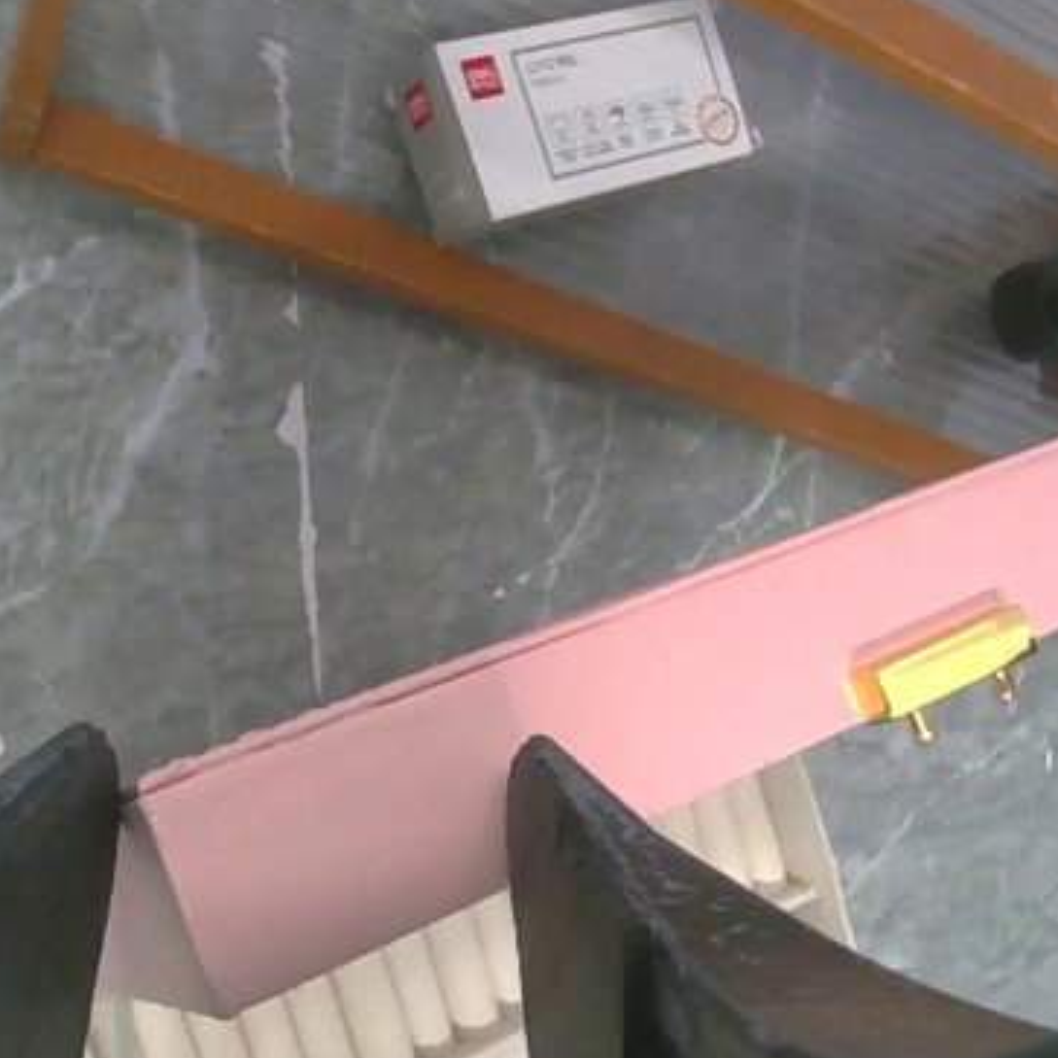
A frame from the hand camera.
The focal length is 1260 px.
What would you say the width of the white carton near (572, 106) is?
About 0.055 metres across.
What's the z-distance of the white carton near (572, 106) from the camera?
I'd say 0.394 metres.
